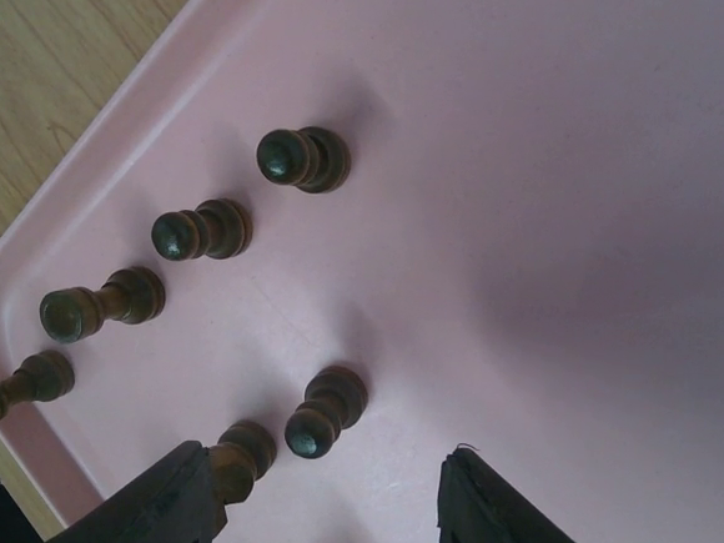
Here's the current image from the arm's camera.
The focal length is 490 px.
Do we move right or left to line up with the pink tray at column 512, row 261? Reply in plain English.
Right for the pink tray.
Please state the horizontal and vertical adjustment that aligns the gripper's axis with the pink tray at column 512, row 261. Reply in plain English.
Shift 4.1 cm right and 3.1 cm up.
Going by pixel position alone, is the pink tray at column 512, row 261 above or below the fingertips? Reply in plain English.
In the image, the pink tray at column 512, row 261 is above the fingertips.
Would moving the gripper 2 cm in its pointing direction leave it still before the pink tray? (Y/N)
Y.
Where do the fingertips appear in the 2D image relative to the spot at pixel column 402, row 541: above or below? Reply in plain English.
The fingertips appear above the spot at pixel column 402, row 541 in the 2D image.
